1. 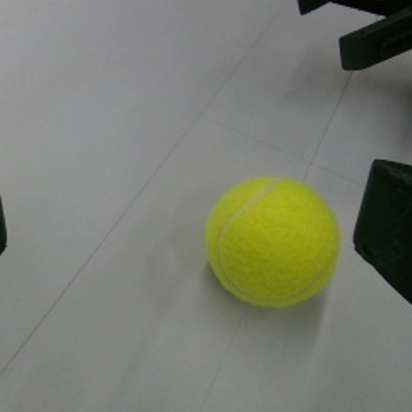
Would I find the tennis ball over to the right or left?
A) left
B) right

B) right

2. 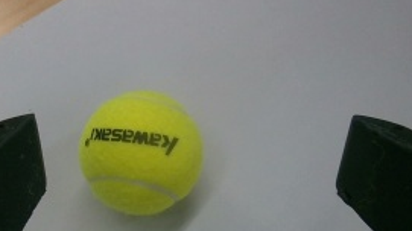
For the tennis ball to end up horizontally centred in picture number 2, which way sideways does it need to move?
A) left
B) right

B) right

